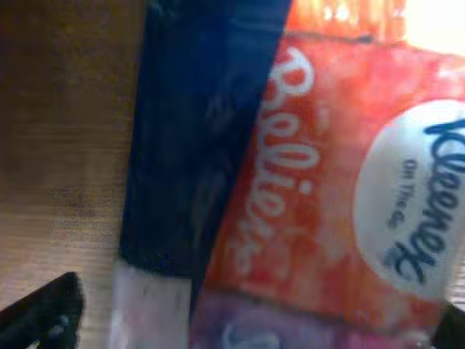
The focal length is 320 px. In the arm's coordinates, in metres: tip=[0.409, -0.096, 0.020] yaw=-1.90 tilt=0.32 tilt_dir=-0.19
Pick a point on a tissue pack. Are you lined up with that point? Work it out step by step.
Tissue pack: pixel (333, 174)
Going straight down, the gripper lands at: (232, 289)
Error right in the image ≈ 0.021 m
Error up in the image ≈ 0.039 m
Image right, in the arm's axes = (cos(yaw), sin(yaw)) = (cos(-1.90), sin(-1.90)) = (-0.323, -0.946)
Image up, in the arm's axes = (-sin(yaw), cos(yaw)) = (0.946, -0.323)
Move = error right · image right + error up · image up = 0.021 · (-0.323, -0.946) + 0.039 · (0.946, -0.323) = (0.030, -0.032) m
New position = tip + move = (0.409, -0.096) + (0.030, -0.032) = (0.439, -0.128) m
Distance to move = √(0.030² + (-0.032)²) = 0.044 m
Lined up (within 0.02 m)? 0.044 ≥ 0.02, so no
